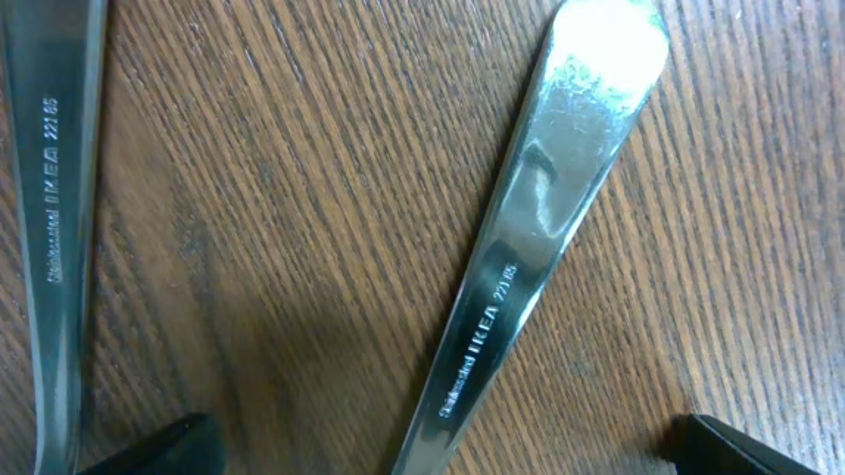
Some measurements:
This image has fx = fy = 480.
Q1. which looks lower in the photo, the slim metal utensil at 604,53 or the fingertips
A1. The fingertips

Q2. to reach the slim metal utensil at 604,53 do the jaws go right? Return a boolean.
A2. True

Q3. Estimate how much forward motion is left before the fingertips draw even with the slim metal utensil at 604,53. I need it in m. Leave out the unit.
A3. 0.009

